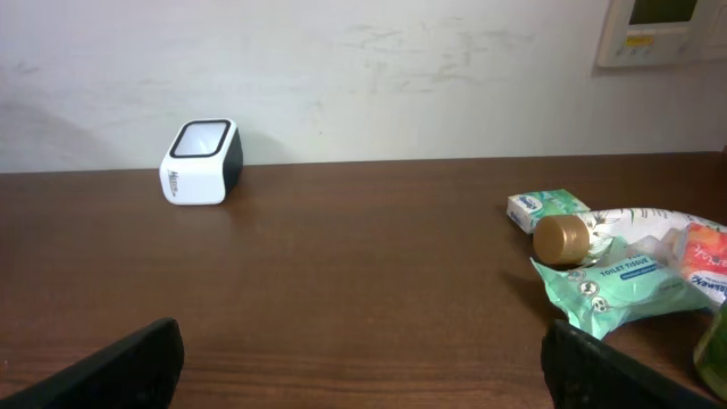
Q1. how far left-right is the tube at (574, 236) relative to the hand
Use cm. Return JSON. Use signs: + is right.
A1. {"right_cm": 19.5}

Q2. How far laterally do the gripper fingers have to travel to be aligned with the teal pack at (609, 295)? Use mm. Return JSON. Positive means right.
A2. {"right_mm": 187}

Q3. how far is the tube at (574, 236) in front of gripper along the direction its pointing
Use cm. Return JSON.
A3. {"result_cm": 22.3}

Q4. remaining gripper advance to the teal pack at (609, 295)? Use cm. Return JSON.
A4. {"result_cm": 15.1}

